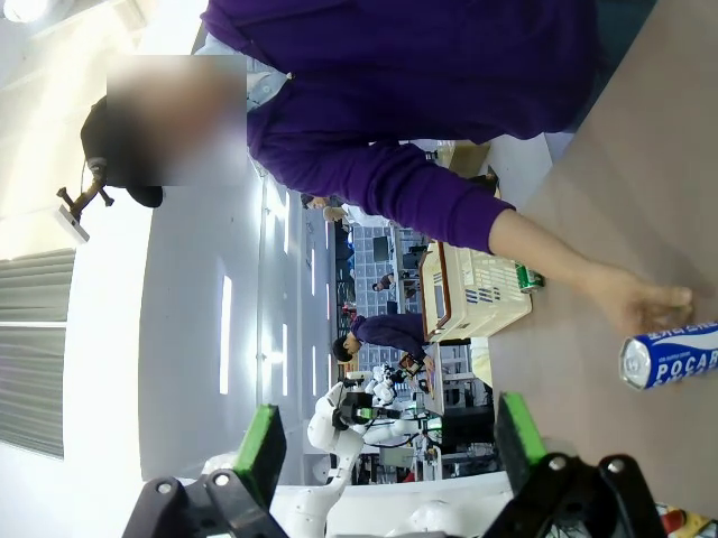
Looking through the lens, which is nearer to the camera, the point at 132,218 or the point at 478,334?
the point at 478,334

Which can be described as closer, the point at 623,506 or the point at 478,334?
the point at 623,506

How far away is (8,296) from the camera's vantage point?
2091 mm

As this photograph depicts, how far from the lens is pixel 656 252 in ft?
1.39

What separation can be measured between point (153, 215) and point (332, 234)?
3523 millimetres

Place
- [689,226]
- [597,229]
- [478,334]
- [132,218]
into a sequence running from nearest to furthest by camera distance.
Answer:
[689,226], [597,229], [478,334], [132,218]

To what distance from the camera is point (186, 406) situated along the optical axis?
2.30 m

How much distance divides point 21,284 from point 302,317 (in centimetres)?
306.6

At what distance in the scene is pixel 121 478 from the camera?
172.9 centimetres

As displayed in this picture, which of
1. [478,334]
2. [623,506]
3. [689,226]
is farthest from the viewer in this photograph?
[478,334]

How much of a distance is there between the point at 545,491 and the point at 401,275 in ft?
15.90

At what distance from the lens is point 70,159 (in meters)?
2.31

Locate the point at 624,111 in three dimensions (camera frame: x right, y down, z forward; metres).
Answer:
(0.372, -0.231, 0.448)

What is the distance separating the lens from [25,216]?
7.305ft

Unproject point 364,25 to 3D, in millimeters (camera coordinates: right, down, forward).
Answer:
(7, -345, 482)

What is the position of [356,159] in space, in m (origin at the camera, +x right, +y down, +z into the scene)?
(-0.004, -0.181, 0.608)

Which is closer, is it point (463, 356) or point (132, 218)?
point (132, 218)

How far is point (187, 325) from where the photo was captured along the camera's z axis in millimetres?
2432

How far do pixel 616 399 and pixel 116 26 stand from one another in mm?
4131

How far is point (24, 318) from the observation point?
6.704 ft

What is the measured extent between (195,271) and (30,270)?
48.84 inches

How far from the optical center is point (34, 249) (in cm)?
215.8

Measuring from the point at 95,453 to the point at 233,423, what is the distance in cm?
121.7
